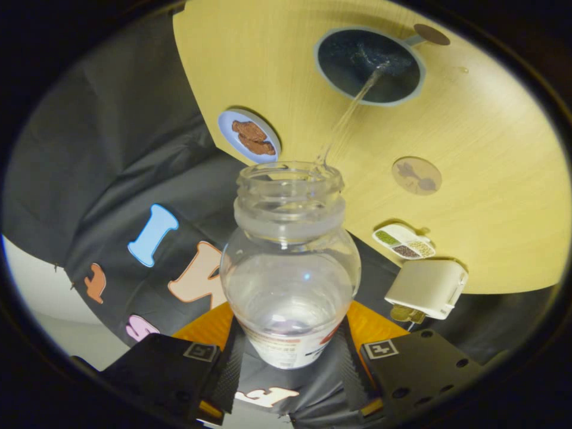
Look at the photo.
distance camera to point (x=226, y=171) - 76.9 centimetres
point (x=270, y=149) depth from viewpoint - 45.4 centimetres
point (x=169, y=307) distance to camera - 65.0 centimetres
point (x=213, y=152) to point (x=296, y=214) depth separation - 71.1 centimetres
sensor-to-point (x=364, y=143) distance - 27.9 centimetres
depth at point (x=151, y=191) - 74.6 centimetres
